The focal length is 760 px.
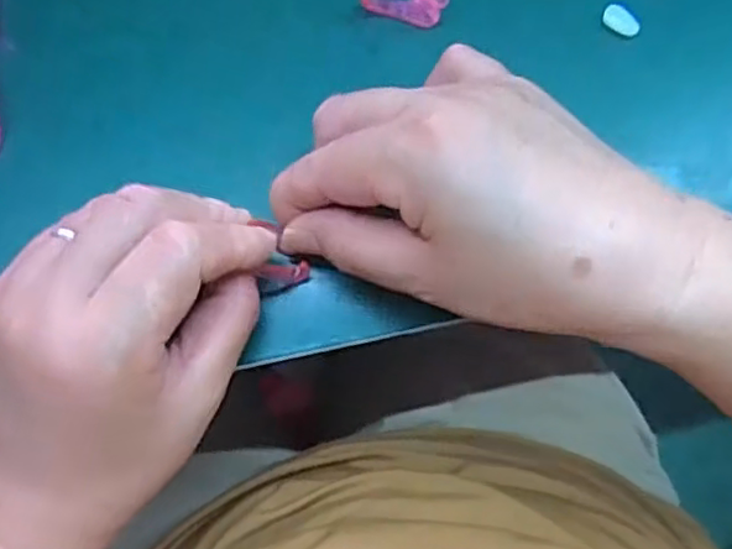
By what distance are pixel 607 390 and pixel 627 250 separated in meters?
0.295

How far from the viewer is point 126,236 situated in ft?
0.776

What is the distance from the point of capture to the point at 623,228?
22.9cm

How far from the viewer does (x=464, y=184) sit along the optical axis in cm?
22.8

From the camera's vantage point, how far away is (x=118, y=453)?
0.239m

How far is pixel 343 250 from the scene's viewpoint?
0.268 metres

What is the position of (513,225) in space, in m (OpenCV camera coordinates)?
(0.044, -0.015, 0.227)

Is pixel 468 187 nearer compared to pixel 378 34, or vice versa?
pixel 468 187

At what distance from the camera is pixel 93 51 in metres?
0.316

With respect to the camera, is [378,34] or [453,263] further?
[378,34]

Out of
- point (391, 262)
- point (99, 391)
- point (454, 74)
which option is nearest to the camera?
point (99, 391)

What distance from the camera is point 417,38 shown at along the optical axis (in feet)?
1.064

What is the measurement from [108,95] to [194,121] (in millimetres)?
36

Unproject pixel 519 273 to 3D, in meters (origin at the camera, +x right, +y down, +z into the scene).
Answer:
(0.047, 0.000, 0.232)

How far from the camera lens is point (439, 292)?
0.249 meters

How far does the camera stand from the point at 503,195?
0.226 meters

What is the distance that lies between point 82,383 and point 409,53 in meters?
0.190

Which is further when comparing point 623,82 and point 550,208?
point 623,82

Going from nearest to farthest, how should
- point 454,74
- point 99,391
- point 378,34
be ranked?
point 99,391, point 454,74, point 378,34

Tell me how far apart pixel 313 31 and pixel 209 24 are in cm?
4.3

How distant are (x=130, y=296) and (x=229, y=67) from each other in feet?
0.433

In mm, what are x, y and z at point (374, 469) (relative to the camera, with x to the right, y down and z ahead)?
(4, 92, 358)
